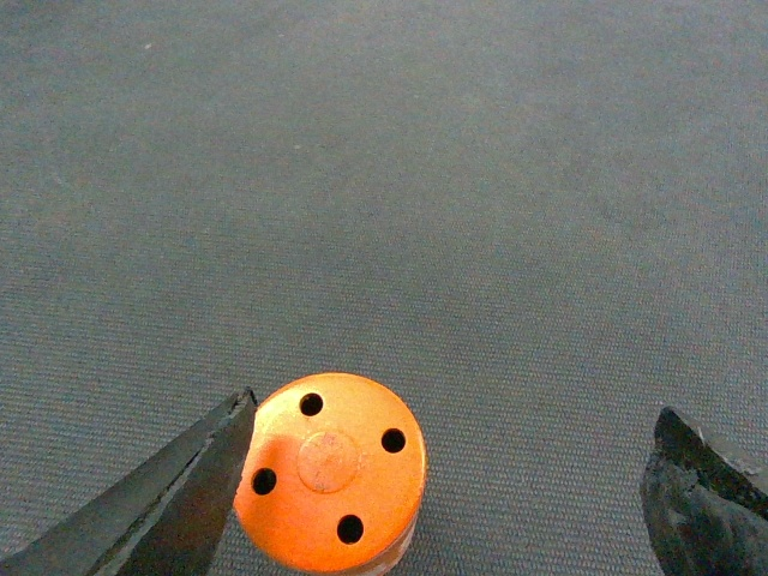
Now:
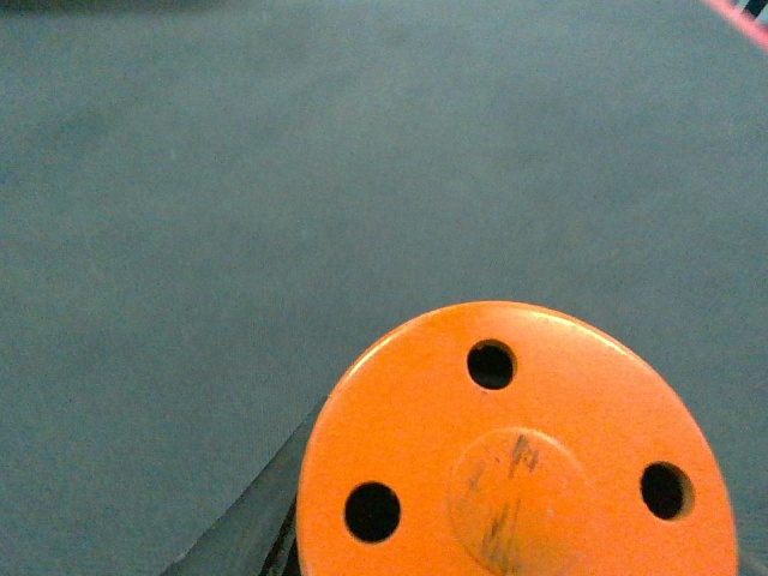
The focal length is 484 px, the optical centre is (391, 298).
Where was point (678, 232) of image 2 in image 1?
[718, 163]
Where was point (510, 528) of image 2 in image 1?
moved
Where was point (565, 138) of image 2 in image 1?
[596, 52]
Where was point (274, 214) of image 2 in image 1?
[266, 124]
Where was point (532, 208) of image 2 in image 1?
[556, 129]
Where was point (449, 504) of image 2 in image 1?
moved
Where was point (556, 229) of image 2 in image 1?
[582, 155]
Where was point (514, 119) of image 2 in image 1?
[539, 27]
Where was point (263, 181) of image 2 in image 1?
[254, 87]
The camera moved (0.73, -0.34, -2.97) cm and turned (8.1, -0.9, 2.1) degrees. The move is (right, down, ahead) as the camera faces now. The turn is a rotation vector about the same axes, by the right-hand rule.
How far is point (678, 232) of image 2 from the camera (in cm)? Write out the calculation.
In image 1: (718, 163)
Lens distortion: small
Corrected for the turn = (718, 163) rotated by (-8.1, 0.9, -2.1) degrees = (715, 222)
Shift in x = 715 - 678 = 37 px
Pixels from centre = 715 - 391 = 324 px
Depth = (focal length * move right - pixels from centre * move ahead) / shift = (484 * 0.73 - 324 * (-2.97)) / 37 = (353.32 - (-962.28)) / 37 = 1315.6 / 37 = 35.6 cm
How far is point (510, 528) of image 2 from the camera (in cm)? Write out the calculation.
In image 1: it moved, so can't triangulate
Depth by eye ≈ 6.5 cm
